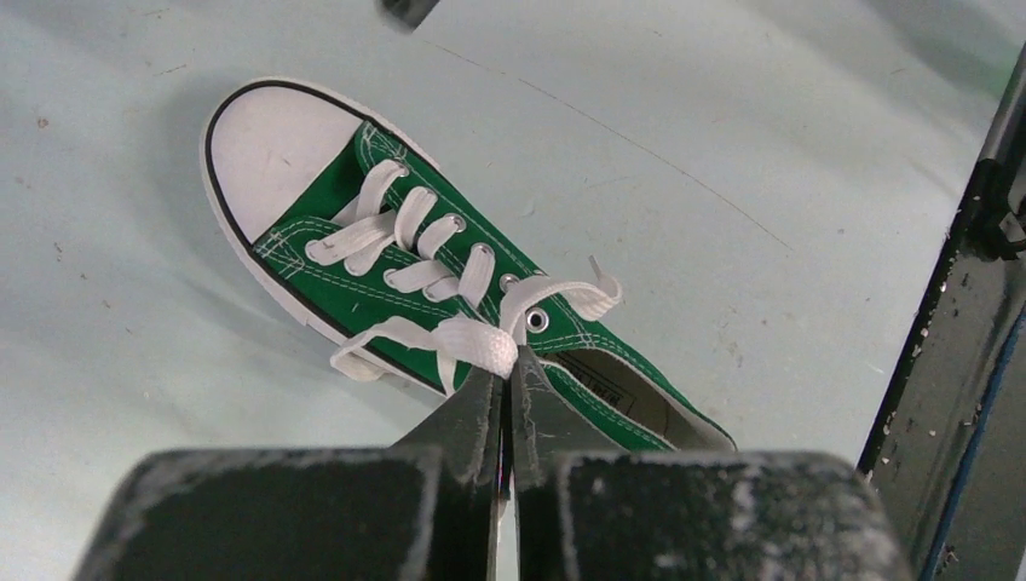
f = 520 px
(1) If each object's y is its pixel distance from the top edge of the image, which is nearer zero, the shoe or the white toe cap located at 283,130?
Solution: the white toe cap
(2) Suppose the picture is drawn on a screen starting at its bottom row. Which shows up first, the shoe or the white toe cap located at 283,130?
Solution: the shoe
(3) Of right or left, which half of the picture contains the white toe cap located at 283,130?
Solution: left
(4) The white toe cap located at 283,130 would linger in the frame longest under a pan in which direction, right or left?
Solution: left
